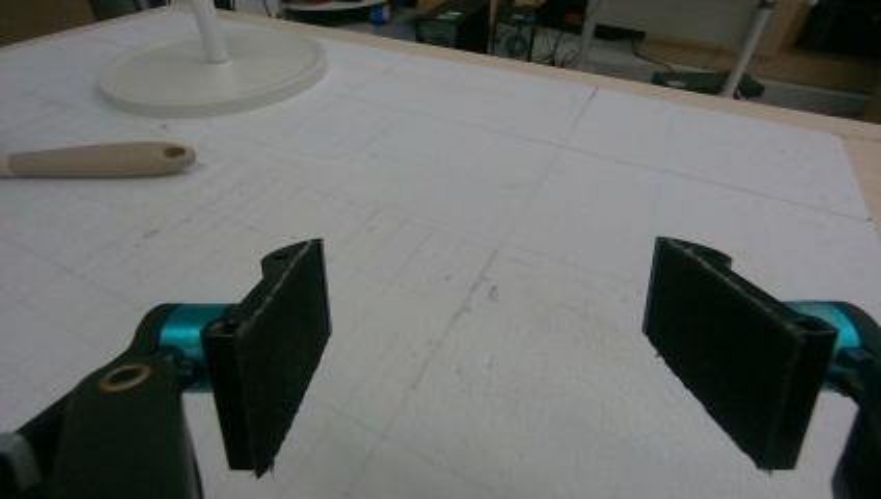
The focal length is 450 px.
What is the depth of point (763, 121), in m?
0.381
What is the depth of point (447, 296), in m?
0.226
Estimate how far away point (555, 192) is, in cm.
29.6
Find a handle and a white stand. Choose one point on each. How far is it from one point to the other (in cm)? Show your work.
Handle: at (127, 161), depth ≈ 29.5 cm
White stand: at (212, 75), depth ≈ 41.3 cm
Offset in the image plane ≈ 10.1 cm
Depth offset = 41.3 - 29.5 = 11.8 cm
Total distance = sqrt(offset in the image plane^2 + depth offset^2) = sqrt(10.1^2 + 11.8^2) = 15.5 cm
